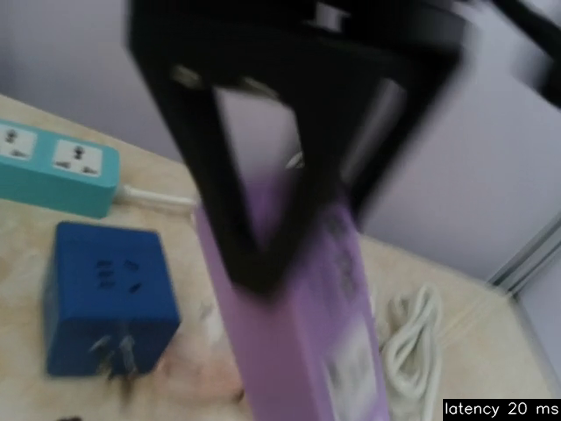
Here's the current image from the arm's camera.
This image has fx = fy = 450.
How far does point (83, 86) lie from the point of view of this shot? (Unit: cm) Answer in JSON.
{"value_cm": 40.5}
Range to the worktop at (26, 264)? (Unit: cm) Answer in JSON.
{"value_cm": 25.2}
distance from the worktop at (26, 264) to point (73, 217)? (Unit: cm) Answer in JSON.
{"value_cm": 5.6}
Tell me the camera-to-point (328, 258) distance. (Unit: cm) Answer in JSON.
{"value_cm": 14.6}
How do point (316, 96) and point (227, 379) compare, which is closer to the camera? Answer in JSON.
{"value": "point (316, 96)"}
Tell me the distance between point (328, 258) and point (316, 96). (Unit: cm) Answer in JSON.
{"value_cm": 7.4}
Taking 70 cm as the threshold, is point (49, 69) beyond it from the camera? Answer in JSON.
{"value": false}
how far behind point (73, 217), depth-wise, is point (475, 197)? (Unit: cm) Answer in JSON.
{"value_cm": 22.3}
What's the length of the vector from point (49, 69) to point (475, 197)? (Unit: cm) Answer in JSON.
{"value_cm": 49.5}
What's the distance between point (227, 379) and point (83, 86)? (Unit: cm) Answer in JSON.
{"value_cm": 30.7}
